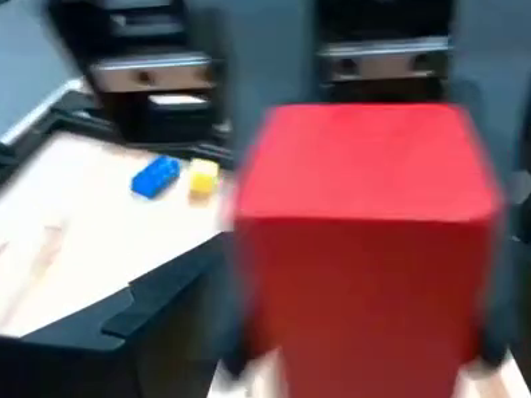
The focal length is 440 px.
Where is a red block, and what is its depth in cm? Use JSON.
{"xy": [368, 211], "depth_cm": 6.6}
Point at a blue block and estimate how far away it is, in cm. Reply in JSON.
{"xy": [160, 173], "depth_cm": 53.7}
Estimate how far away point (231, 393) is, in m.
0.366
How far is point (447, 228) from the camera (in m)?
0.065
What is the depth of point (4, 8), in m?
2.532
